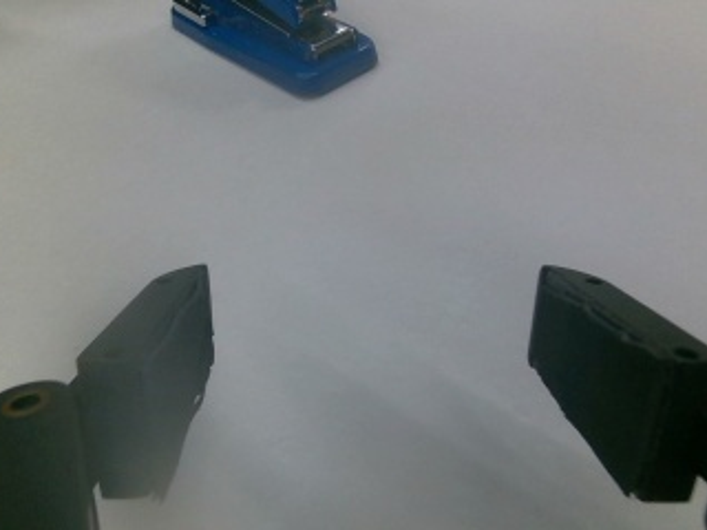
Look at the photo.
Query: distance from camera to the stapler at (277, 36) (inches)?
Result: 9.0 inches.
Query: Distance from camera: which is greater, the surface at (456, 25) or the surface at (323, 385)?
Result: The surface at (456, 25).
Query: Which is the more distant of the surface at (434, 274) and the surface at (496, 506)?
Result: The surface at (434, 274).
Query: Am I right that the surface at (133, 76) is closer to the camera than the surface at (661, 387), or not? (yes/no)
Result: No.
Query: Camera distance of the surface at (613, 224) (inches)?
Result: 6.5 inches.
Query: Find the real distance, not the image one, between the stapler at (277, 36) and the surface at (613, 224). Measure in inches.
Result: 6.6 inches.
